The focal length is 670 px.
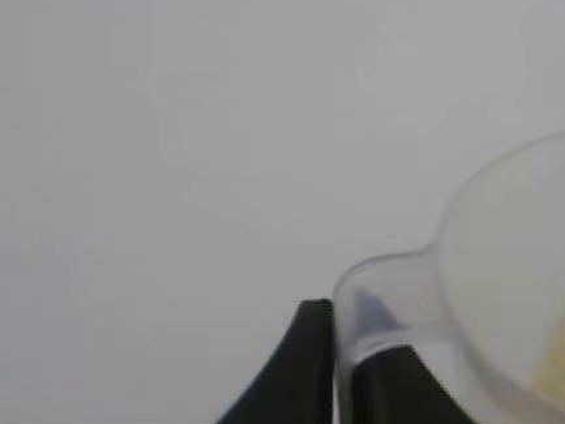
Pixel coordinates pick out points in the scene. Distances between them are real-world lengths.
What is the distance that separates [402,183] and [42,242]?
27.2 cm

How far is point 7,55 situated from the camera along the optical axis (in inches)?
20.60

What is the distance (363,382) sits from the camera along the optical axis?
0.093 meters

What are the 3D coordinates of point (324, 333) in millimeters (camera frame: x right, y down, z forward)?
(7, 19, 105)

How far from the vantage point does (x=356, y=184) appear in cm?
51.1

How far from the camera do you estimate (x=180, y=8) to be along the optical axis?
1.715 ft

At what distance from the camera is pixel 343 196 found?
51.1 cm

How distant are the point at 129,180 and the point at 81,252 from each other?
0.064 meters

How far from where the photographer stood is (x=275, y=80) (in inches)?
20.41

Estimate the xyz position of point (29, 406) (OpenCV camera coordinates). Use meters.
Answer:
(-0.184, 0.142, 0.519)

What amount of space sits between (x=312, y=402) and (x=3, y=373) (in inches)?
19.28

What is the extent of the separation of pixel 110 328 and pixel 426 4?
347 mm

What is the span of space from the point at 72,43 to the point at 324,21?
19.1 centimetres

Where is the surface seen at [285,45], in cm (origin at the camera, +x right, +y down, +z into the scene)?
(0.2, -12.9, 52.0)

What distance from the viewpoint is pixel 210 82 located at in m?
0.520

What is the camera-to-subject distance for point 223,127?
20.40 inches

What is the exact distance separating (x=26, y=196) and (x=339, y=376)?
457 millimetres

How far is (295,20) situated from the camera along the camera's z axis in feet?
1.710
